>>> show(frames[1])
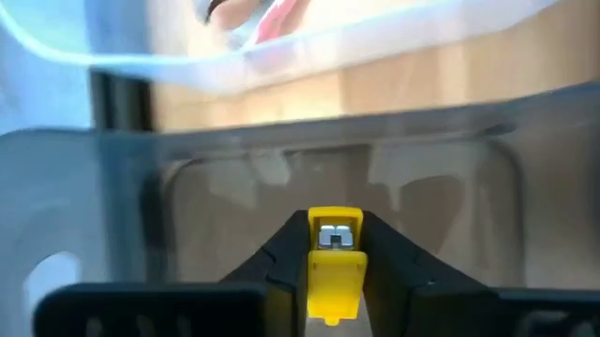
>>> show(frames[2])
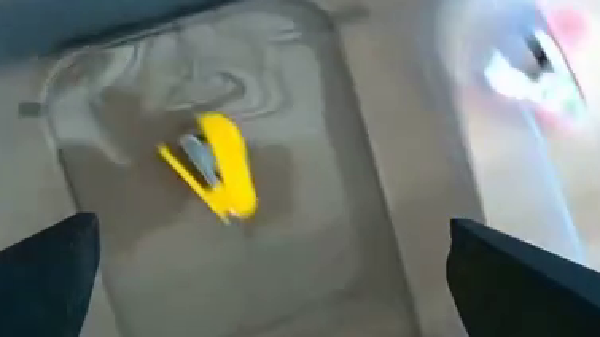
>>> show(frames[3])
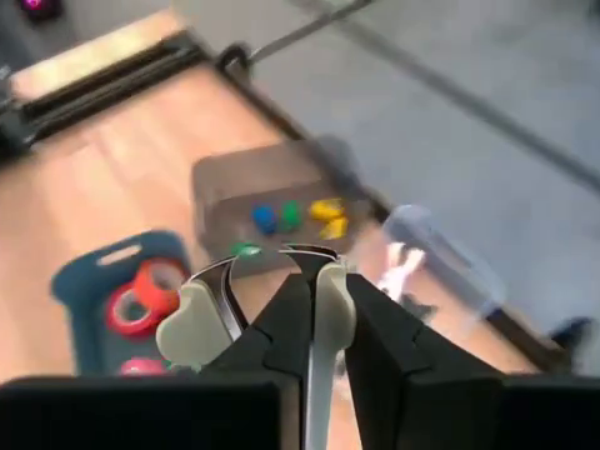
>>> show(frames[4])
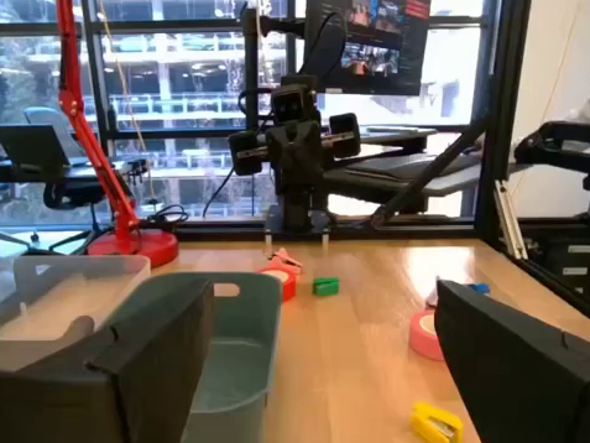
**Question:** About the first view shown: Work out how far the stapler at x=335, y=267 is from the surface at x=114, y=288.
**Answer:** 5.5 centimetres

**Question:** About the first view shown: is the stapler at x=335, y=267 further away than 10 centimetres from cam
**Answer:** Nope

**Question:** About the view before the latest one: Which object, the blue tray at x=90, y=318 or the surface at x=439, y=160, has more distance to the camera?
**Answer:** The surface at x=439, y=160

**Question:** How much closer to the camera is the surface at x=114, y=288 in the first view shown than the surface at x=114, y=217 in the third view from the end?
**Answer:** 15.8 centimetres

